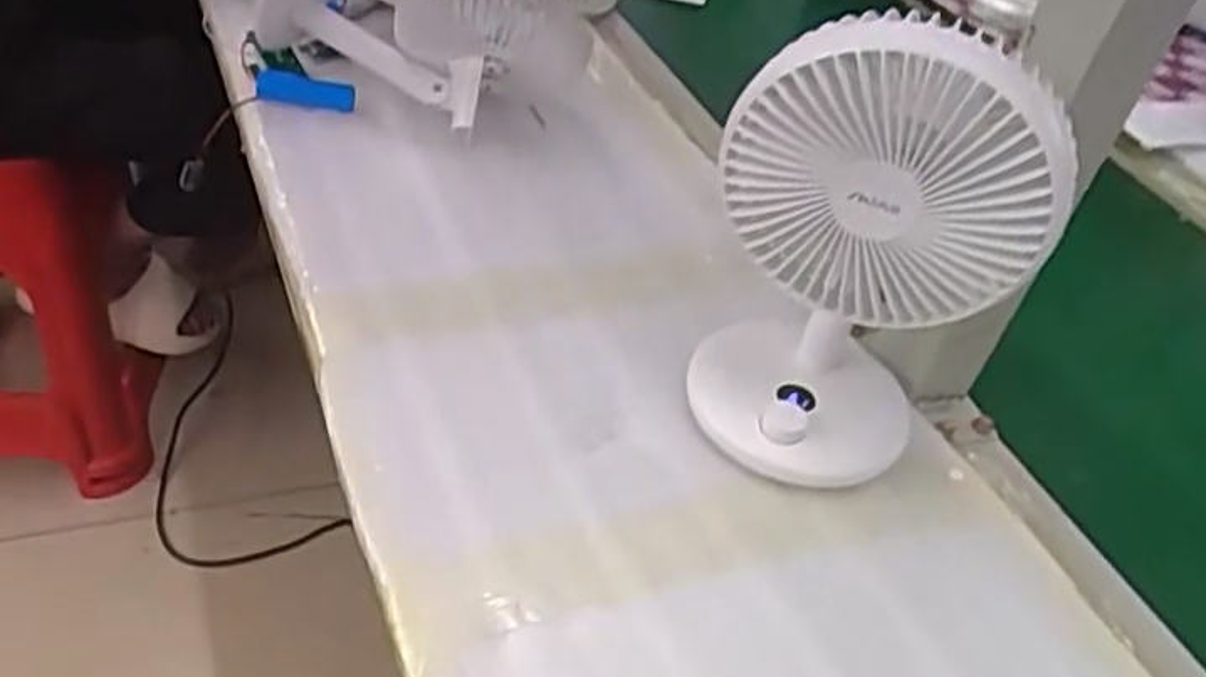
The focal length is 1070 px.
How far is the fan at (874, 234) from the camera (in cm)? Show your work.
Opposite edges: (871, 9), (868, 482)
Actual size ~ 20.7 cm
Size in the image = sqrt((871 - 868)**2 + (482 - 9)**2) = 473 px
Distance = focal length * actual size / size in the image = 1070 * 20.7 / 473 = 46.8 cm
